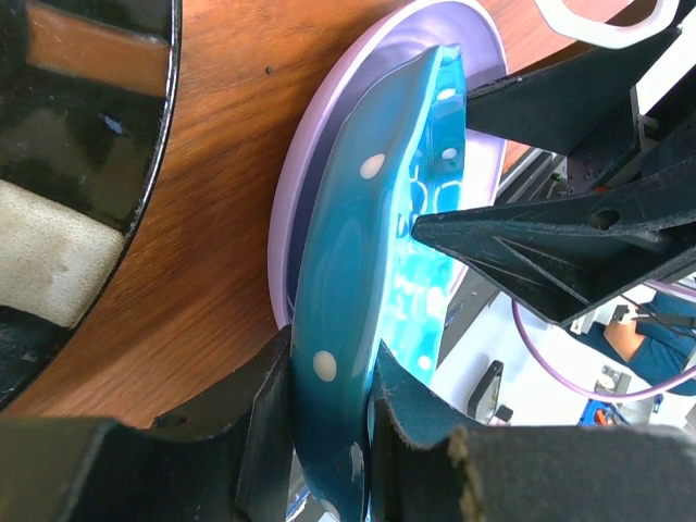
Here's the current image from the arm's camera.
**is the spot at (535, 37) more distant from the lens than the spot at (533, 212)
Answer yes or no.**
yes

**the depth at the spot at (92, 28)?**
8.7 centimetres

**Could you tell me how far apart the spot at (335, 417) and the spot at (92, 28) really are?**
10.0 centimetres

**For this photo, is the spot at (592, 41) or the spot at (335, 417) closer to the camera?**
the spot at (335, 417)

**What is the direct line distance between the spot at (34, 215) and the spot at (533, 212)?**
15.6 centimetres

